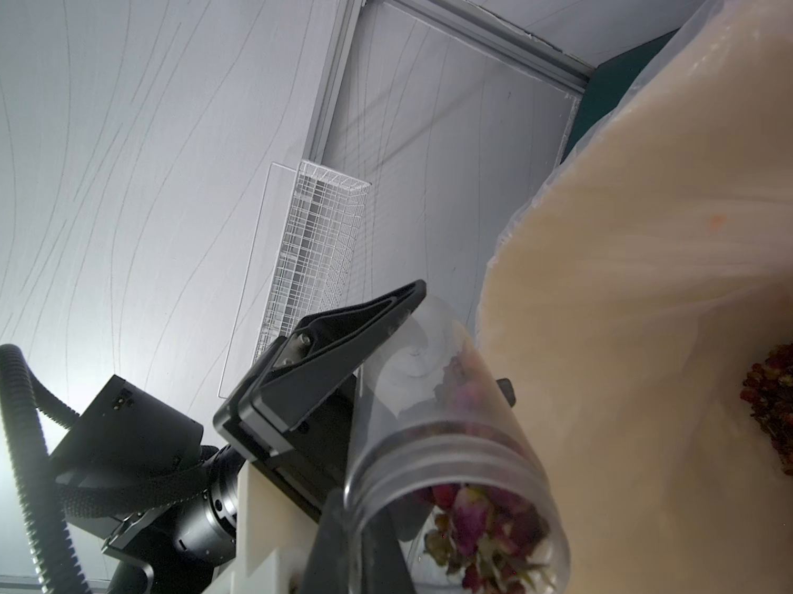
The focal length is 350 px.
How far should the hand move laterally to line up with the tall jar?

Probably 0.024 m right.

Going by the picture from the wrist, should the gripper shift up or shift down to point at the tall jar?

The answer is up.

